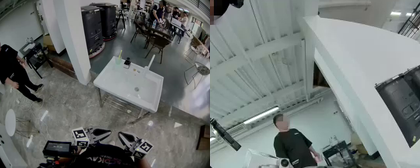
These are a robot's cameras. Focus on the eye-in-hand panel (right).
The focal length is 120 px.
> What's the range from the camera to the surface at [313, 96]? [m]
4.7 m
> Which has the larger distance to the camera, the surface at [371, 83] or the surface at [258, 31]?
The surface at [258, 31]
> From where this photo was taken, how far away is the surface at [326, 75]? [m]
2.4 m
